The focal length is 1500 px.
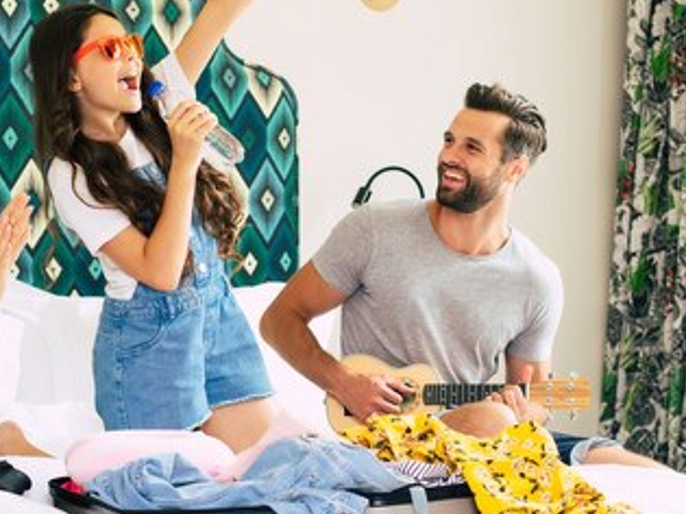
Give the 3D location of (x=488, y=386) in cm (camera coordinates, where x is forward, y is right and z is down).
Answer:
(311, 30, 27)

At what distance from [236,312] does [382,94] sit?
159 cm

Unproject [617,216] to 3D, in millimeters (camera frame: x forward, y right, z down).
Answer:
(4627, 843, -124)

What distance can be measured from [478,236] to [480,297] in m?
0.14

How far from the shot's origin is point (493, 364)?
128 inches

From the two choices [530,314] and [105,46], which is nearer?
[105,46]

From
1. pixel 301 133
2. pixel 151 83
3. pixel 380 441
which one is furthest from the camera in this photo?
pixel 301 133

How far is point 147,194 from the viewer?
2654mm

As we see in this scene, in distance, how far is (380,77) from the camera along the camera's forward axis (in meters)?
4.27

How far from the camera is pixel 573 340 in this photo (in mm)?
4647

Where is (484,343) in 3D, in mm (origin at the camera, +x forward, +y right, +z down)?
(3203, 301, 183)

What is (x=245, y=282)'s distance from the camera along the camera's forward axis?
405 cm

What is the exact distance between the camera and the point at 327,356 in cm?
320

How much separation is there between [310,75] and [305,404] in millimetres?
1169

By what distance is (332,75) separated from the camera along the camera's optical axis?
4.19 m

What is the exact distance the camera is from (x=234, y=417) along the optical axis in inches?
108

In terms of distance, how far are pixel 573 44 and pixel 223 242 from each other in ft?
6.94

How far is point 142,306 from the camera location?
103 inches

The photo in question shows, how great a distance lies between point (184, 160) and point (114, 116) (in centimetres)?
23

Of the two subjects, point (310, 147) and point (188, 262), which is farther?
point (310, 147)

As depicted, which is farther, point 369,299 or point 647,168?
point 647,168

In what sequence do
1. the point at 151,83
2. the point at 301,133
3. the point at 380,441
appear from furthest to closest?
the point at 301,133 → the point at 151,83 → the point at 380,441

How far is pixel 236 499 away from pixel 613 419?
2740 mm
